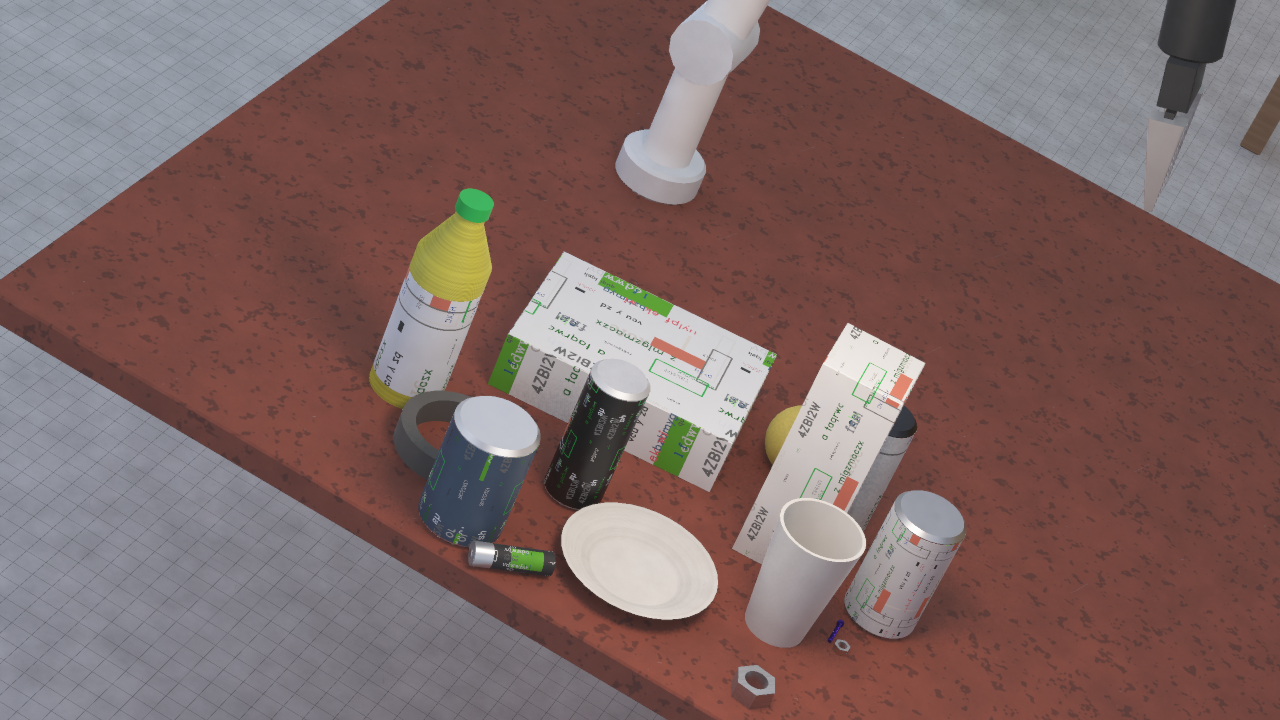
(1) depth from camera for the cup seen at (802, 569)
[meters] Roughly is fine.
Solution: 2.3 m
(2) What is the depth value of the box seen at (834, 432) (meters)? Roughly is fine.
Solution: 2.3 m
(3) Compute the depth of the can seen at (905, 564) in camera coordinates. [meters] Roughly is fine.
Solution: 2.3 m
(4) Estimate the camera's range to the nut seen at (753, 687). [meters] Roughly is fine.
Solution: 2.3 m
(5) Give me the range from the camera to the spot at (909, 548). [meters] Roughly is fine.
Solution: 2.3 m
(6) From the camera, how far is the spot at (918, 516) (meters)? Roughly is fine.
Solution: 2.3 m
